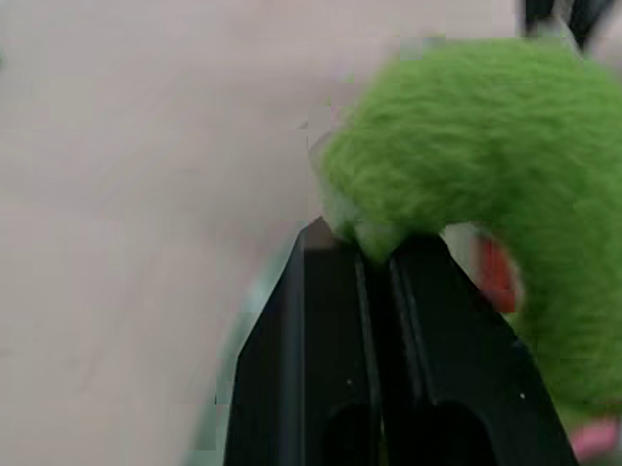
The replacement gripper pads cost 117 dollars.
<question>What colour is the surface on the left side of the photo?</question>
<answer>It is a pale, pinkish off-white.</answer>
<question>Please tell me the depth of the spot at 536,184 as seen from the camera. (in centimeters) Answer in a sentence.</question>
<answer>I'd estimate 7.1 centimetres.</answer>
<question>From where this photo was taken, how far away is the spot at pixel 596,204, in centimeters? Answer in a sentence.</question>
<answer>It's 7.0 centimetres away.</answer>
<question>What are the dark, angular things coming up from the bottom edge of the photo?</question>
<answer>They are the black jaws of a gripper.</answer>
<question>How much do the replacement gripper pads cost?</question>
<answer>They cost 117 dollars.</answer>
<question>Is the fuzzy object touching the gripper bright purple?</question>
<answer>No, it's green.</answer>
